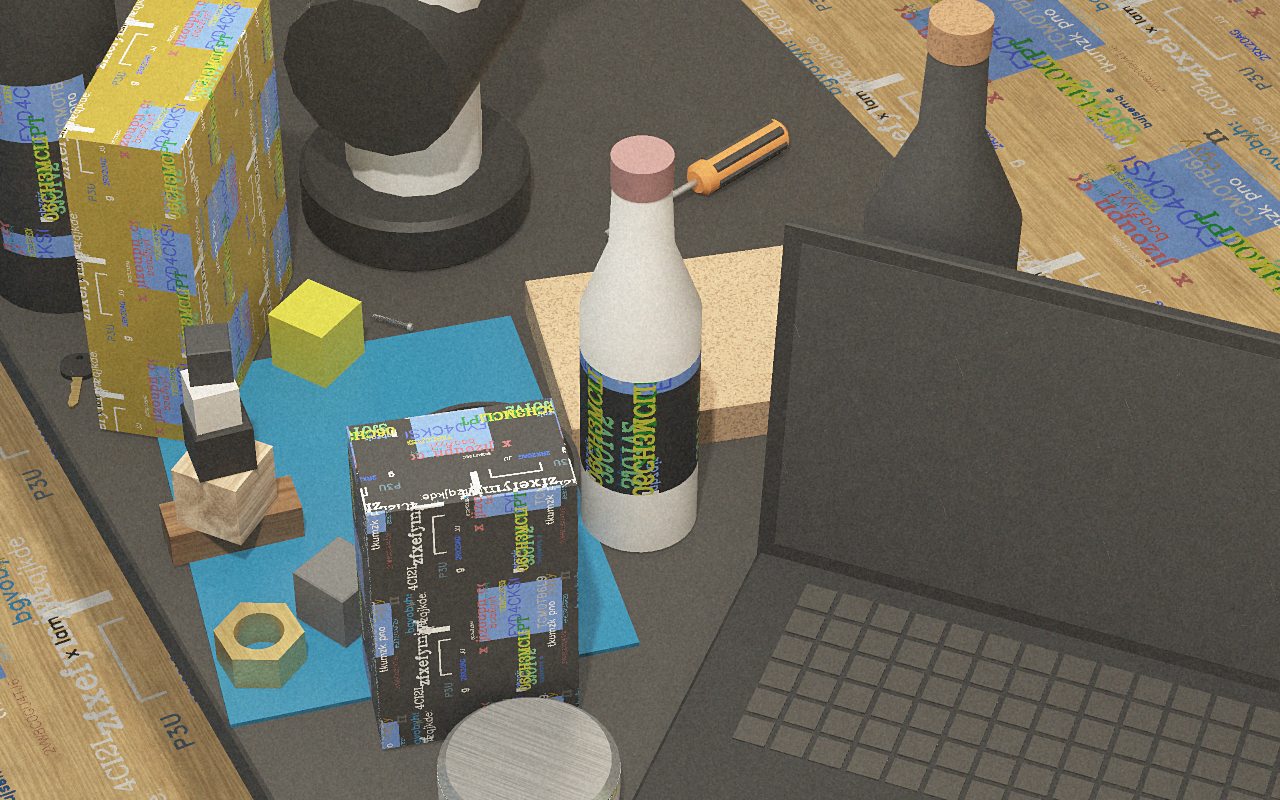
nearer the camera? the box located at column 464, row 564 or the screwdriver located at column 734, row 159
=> box
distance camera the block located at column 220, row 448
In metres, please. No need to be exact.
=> 1.5
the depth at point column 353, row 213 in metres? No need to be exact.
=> 1.8
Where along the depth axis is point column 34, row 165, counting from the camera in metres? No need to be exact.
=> 1.7
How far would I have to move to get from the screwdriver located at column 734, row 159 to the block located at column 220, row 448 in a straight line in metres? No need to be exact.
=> 0.4
